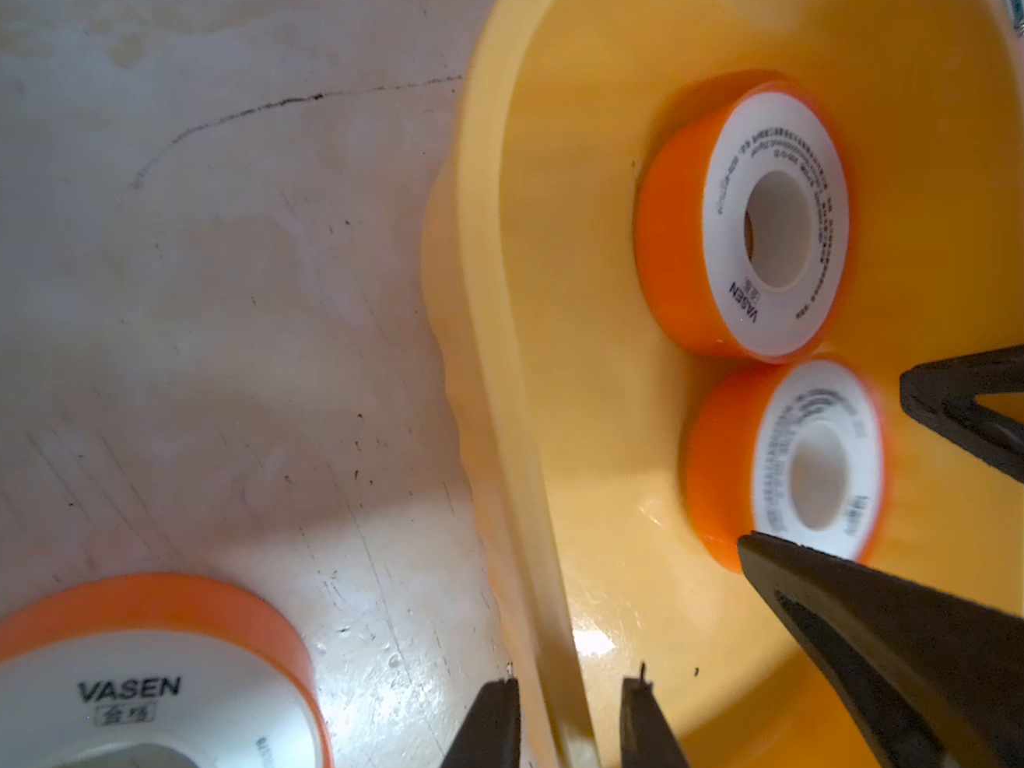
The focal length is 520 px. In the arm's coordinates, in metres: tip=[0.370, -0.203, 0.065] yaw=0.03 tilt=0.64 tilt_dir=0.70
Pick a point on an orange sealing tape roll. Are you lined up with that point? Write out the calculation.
Orange sealing tape roll: at (786, 461)
Going straight down, the gripper lands at: (556, 714)
Gap right in the picture ≈ 0.092 m
Gap up in the picture ≈ 0.032 m
Picture right, in the arm's axes = (cos(yaw), sin(yaw)) = (cos(0.03), sin(0.03)) = (1.000, 0.030)
Picture up, in the arm's axes = (-sin(yaw), cos(yaw)) = (-0.030, 1.000)
Move = gap right * picture right + gap up * picture up = 0.092 * (1.000, 0.030) + 0.032 * (-0.030, 1.000) = (0.091, 0.035) m
New position = tip + move = (0.370, -0.203) + (0.091, 0.035) = (0.461, -0.168) m
Length of the move = sqrt(0.091^2 + 0.035^2) = 0.097 m
Lined up (within 0.02 m)? 0.097 >= 0.02, so no
